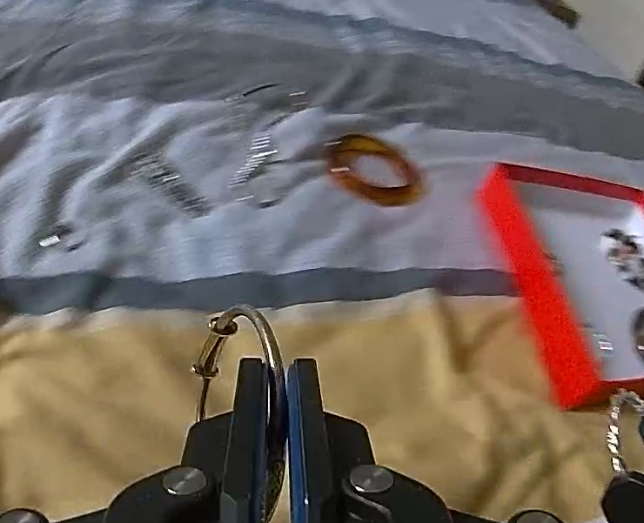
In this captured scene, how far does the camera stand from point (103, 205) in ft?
1.03

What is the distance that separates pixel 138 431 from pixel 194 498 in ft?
0.56

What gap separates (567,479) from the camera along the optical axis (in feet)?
0.93

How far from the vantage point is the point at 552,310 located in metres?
0.34

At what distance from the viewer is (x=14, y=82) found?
1.217 ft

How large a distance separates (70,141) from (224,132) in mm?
119

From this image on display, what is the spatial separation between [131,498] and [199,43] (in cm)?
49.6

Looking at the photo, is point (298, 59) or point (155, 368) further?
point (298, 59)

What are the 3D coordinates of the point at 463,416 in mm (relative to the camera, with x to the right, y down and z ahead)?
(78, 85, 280)

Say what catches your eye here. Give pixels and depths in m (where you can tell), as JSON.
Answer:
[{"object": "twisted silver bangle", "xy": [623, 431]}, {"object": "thin gold bangle", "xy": [243, 331]}, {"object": "amber bangle", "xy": [373, 170]}, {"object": "red tray", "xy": [526, 270], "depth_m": 0.373}]

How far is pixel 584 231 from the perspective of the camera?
1.521 feet

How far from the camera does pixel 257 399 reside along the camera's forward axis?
0.340ft

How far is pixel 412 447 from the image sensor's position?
0.847ft

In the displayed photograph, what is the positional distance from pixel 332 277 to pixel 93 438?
0.568 ft

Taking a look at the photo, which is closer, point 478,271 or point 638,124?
point 478,271

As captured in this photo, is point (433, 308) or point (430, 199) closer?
point (433, 308)

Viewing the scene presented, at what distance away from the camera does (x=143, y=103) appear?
396 mm

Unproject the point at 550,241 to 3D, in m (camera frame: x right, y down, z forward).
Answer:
(0.199, -0.016, 0.437)
